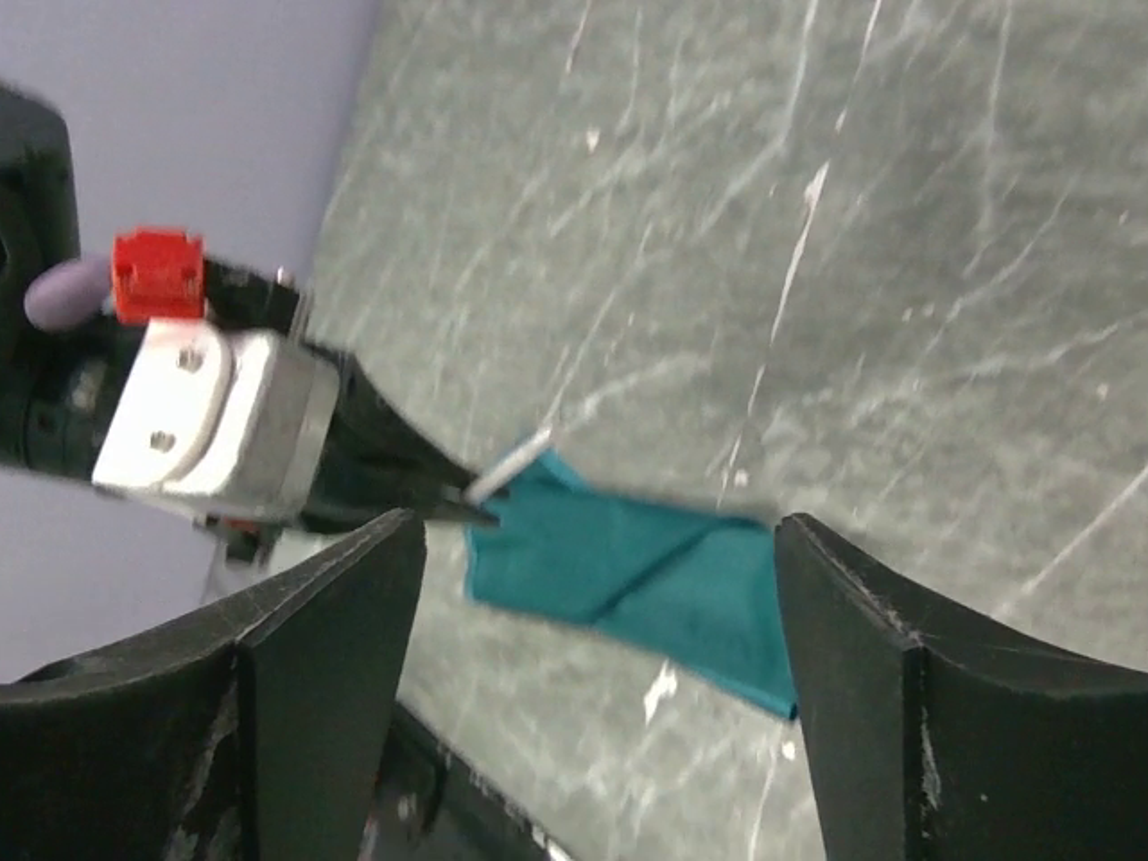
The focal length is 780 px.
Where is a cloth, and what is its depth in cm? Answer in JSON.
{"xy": [650, 573], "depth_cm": 42.9}
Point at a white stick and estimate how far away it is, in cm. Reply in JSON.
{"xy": [490, 483], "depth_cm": 33.4}
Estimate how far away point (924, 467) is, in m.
0.370
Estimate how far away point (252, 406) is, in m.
0.179
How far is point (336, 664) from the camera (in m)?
0.103
